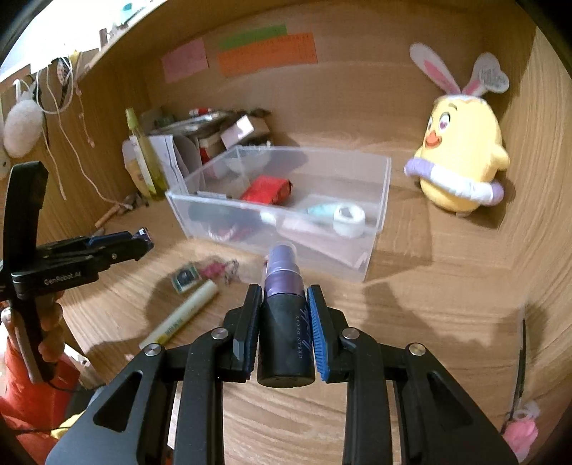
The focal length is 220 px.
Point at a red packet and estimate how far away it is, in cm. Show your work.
Pixel: (266, 189)
Edges: (248, 187), (291, 193)
Span in the image = √((291 - 248)² + (193 - 187)²) = 43 px
True span ≈ 6.7 cm
Distance = focal length × true span / span in the image = 220 × 6.7 / 43 = 34.3 cm
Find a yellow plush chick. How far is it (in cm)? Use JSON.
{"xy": [460, 158], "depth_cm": 19.2}
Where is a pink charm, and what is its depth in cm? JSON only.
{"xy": [215, 269], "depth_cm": 24.8}
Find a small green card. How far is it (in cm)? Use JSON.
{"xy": [184, 277], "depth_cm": 23.3}
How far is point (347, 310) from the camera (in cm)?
18.8
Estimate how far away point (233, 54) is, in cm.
33.1
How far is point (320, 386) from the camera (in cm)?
14.0
